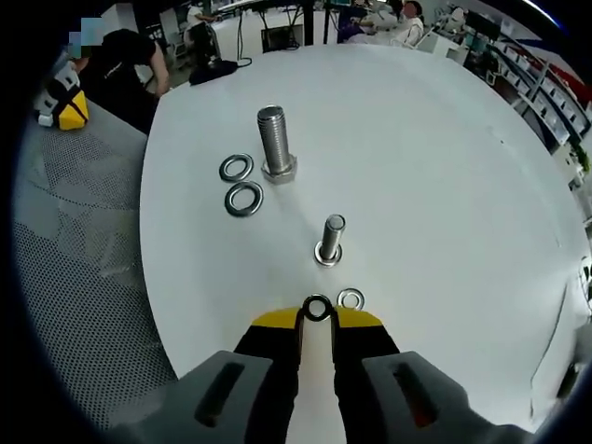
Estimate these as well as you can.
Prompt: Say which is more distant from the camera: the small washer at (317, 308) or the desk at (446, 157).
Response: The desk.

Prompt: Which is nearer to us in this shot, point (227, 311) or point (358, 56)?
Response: Point (227, 311).

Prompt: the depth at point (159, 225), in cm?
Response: ~16.8 cm.

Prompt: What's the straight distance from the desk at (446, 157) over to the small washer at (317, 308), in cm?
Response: ~22.8 cm.

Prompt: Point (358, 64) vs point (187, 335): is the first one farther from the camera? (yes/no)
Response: Yes.

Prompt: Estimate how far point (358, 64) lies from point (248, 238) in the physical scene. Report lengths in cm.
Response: ~40.3 cm.

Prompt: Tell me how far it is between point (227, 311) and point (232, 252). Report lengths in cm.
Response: ~4.7 cm.

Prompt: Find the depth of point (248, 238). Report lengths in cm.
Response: ~15.6 cm.

